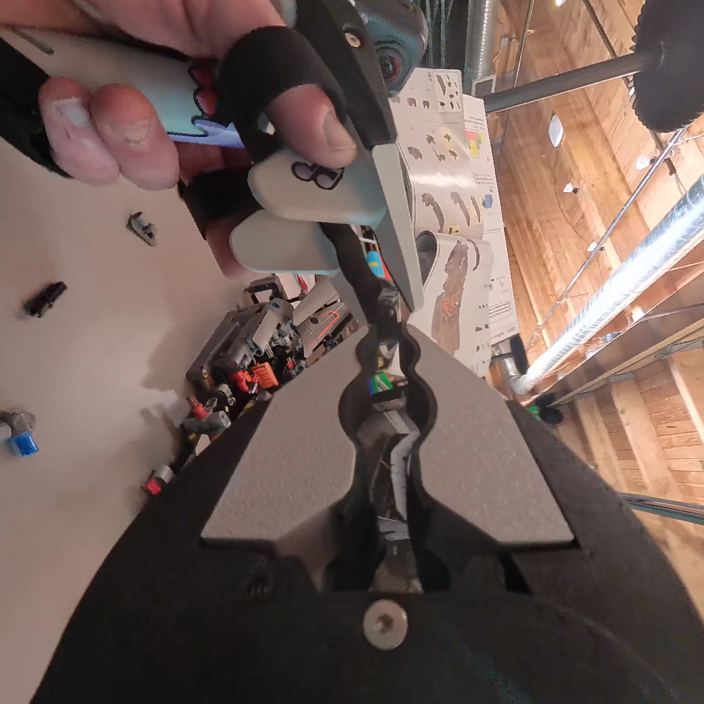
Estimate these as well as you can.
1. The point at (400,218) — depth in centimeters? Just the number.
15.0
2. The point at (117,384) — depth in centimeters? Just the number.
21.0
3. Give me the depth of the point at (60,118). Use centimeters. Just the number.
12.9
4. The point at (369,537): less than 20cm from camera?
no
5. farther from camera: the point at (11,513) or the point at (686,460)?
point at (686,460)
6. Can you tell if the point at (72,162) is more than 30cm away from the camera?
no
